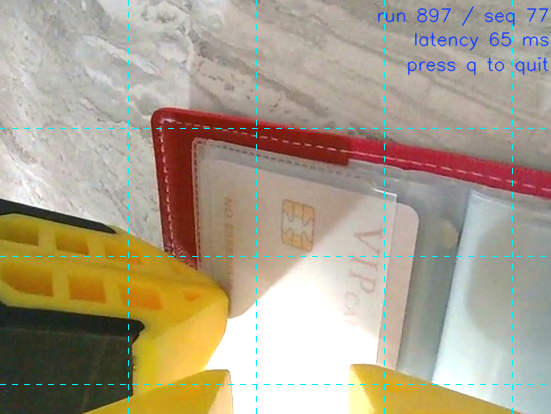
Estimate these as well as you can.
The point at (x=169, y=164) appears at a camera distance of thirteen centimetres.
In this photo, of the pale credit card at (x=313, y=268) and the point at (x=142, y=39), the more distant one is the point at (x=142, y=39).
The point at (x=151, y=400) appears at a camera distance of eight centimetres.
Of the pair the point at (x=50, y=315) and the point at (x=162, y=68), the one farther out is the point at (x=162, y=68).
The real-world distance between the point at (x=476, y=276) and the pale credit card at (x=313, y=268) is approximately four centimetres.
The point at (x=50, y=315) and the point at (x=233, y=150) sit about five centimetres from each other.
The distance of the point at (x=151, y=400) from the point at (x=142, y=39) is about ten centimetres.
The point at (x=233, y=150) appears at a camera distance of eleven centimetres.
